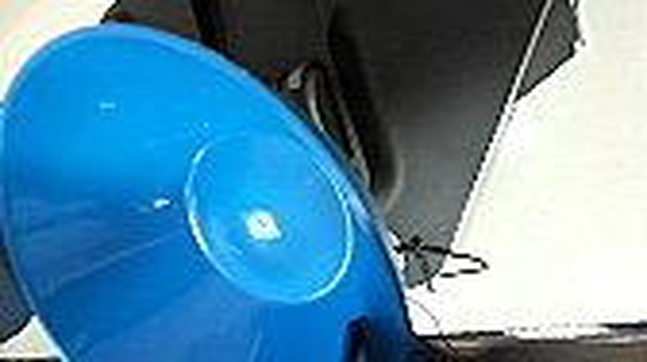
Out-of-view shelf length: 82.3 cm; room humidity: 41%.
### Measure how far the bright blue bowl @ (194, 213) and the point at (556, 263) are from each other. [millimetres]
722 mm

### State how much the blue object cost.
Can't tell its price from the photo.

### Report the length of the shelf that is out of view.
The out-of-view shelf is 82.3 cm long.

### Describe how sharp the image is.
Blurry and low-resolution.

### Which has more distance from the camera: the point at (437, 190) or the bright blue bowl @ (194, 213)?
The point at (437, 190)

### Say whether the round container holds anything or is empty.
It looks empty.

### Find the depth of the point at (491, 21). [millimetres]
346 mm

